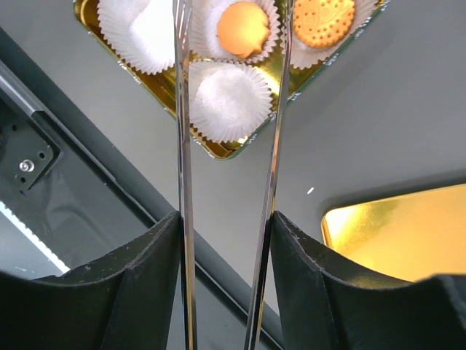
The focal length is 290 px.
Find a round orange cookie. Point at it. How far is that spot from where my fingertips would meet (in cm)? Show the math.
Where the fingertips would meet: pixel (225, 216), depth ≈ 14.9 cm
Round orange cookie: pixel (244, 28), depth ≈ 22.1 cm
Ahead = object depth − fingertip depth = 22.1 − 14.9 = 7.2 cm
Right of the fingertips ≈ 1.3 cm
Down from the fingertips ≈ -13.7 cm
Straight-line distance = √(ahead² + right² + down²) = √(7.2² + 1.3² + (-13.7)²) = 15.5 cm
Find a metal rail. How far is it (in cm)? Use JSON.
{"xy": [44, 146], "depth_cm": 30.0}
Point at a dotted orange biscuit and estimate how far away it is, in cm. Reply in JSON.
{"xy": [324, 19], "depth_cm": 21.8}
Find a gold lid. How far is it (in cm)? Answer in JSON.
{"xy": [408, 233], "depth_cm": 26.9}
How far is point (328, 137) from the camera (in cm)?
25.9
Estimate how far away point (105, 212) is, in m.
0.314
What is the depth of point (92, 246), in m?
0.327
